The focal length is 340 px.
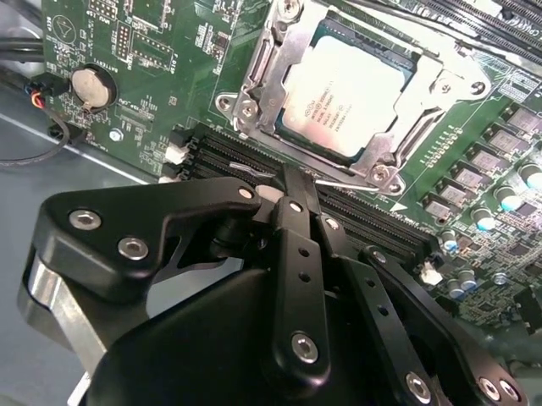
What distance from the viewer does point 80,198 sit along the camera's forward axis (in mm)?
74

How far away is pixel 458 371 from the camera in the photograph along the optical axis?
0.082m

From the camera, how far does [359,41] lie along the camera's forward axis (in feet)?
0.427

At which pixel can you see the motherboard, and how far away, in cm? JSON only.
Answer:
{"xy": [136, 51], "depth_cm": 15.9}

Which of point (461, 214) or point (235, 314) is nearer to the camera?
point (235, 314)

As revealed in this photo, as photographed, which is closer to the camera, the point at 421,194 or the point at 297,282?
the point at 297,282

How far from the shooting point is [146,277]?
0.067m

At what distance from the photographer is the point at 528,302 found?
18.5cm

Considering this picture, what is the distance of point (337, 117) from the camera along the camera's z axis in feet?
0.485

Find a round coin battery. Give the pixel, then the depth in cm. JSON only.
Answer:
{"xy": [91, 87], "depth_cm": 16.8}

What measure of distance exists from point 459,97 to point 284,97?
73mm

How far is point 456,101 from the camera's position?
0.454ft

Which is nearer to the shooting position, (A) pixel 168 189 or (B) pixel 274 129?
(A) pixel 168 189

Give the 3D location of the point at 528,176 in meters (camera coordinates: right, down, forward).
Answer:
(0.113, -0.011, 0.145)

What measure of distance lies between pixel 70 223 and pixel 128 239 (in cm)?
1.1

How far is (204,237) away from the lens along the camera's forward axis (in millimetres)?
106

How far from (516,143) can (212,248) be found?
131mm

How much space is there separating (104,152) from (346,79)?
0.146m

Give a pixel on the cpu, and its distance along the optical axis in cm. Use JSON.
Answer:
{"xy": [347, 94], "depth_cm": 14.1}

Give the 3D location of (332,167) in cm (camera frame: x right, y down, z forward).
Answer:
(3.2, -1.7, 16.9)
